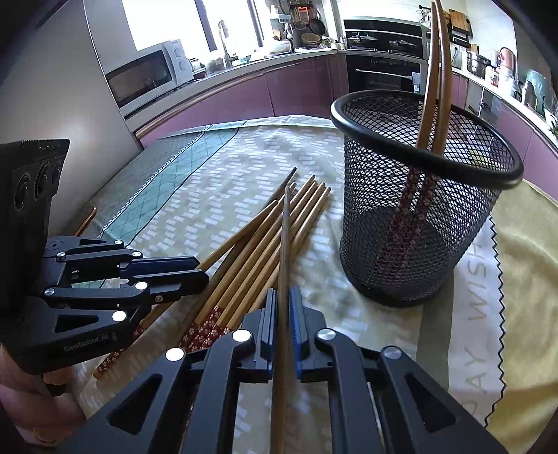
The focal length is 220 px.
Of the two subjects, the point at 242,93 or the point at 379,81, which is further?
the point at 379,81

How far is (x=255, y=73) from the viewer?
763 mm

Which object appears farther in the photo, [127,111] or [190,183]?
[127,111]

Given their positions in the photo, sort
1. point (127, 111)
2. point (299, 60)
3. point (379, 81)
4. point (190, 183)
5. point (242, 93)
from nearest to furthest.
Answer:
point (190, 183), point (127, 111), point (242, 93), point (299, 60), point (379, 81)

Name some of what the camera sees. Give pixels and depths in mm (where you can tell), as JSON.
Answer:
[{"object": "loose chopsticks", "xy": [265, 241], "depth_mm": 153}, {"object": "black mesh holder", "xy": [419, 217]}, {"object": "cloth-covered counter", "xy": [216, 182], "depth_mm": 227}]

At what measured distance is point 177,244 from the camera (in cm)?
17.8

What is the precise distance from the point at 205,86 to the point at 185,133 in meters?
0.406

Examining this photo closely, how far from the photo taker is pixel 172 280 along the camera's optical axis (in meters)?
0.123

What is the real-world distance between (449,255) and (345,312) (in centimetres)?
6.6

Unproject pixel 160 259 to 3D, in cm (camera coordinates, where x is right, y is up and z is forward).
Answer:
(-8.2, -1.2, 13.0)

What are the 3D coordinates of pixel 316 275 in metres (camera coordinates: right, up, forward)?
(0.023, -0.021, 0.134)

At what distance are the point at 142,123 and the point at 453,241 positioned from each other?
0.703m

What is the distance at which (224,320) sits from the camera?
0.391ft

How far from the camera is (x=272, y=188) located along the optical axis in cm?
20.0

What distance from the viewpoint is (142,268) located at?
0.396 ft

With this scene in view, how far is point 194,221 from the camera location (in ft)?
0.632

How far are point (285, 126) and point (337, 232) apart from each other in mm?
199

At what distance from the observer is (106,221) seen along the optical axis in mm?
241
